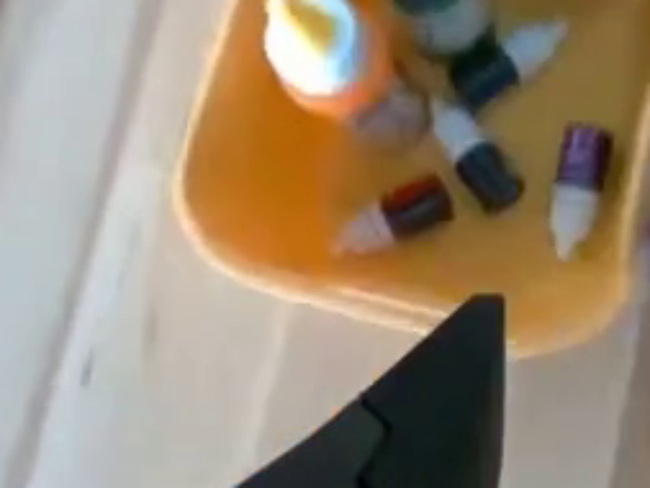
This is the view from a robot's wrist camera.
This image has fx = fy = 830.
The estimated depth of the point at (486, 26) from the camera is 0.302 m.
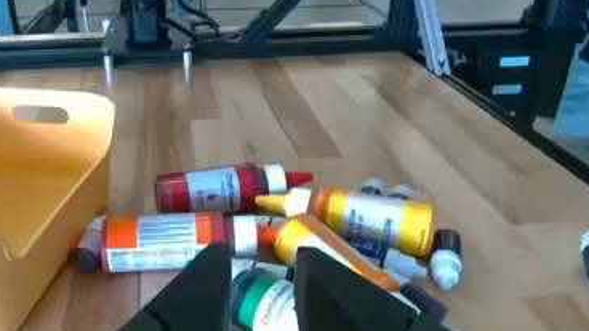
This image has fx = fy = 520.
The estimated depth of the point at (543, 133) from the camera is 0.591 m.
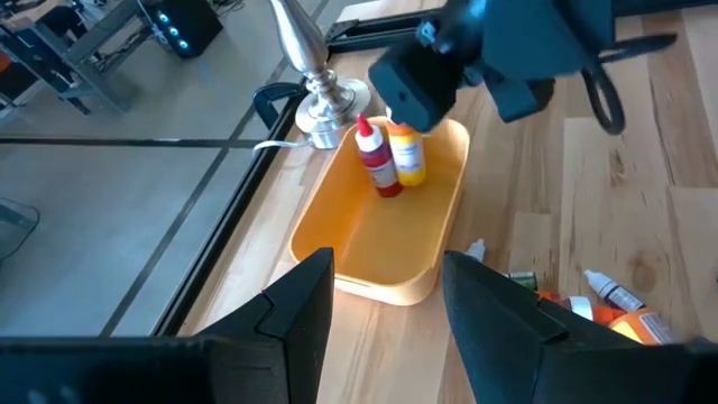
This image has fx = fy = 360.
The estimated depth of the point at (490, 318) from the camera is 0.077 m.
